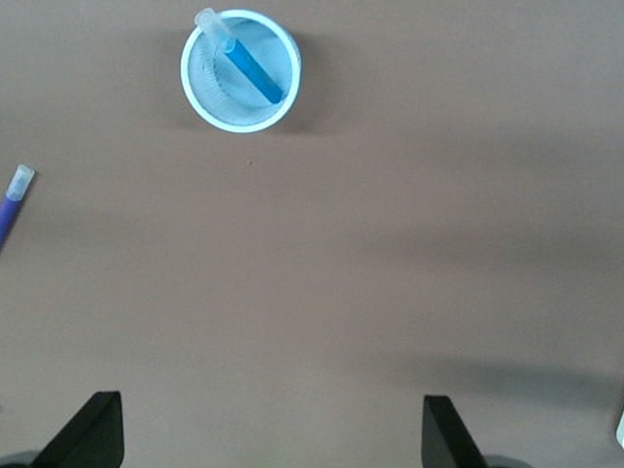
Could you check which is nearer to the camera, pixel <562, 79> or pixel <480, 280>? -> pixel <562, 79>
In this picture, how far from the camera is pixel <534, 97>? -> Looks like 47.4 centimeters.
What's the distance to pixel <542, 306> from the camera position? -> It's roughly 55.8 centimeters from the lens.
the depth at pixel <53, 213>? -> 53.6 centimeters from the camera.
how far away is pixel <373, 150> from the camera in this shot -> The camera is 49.9 centimeters from pixel <373, 150>.
